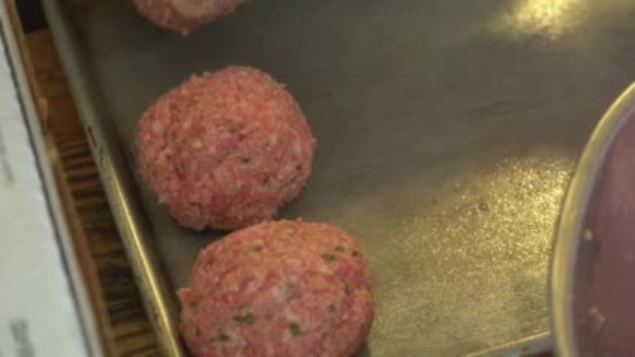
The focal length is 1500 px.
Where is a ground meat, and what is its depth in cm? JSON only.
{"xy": [225, 149], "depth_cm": 70.8}
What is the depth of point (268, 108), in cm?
72.1
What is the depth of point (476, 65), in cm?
80.5
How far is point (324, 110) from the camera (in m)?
0.78
